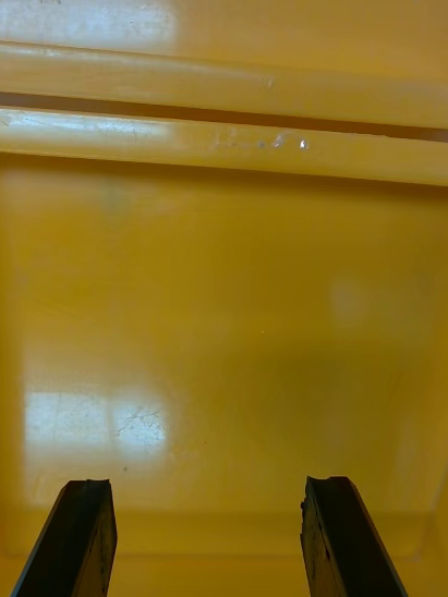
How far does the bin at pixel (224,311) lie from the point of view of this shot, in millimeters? 238 mm.
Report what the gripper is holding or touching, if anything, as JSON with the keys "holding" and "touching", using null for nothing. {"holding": null, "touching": null}
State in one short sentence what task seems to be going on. The task isn't clear, though the gripper may be about to pick from or place into a container.
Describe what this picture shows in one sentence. Two dark gripper fingers are open over an empty, scuffed yellow-orange tray or bin, with the edge of a similar one beside it at the top.
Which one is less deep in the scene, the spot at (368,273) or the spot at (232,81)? The spot at (232,81).
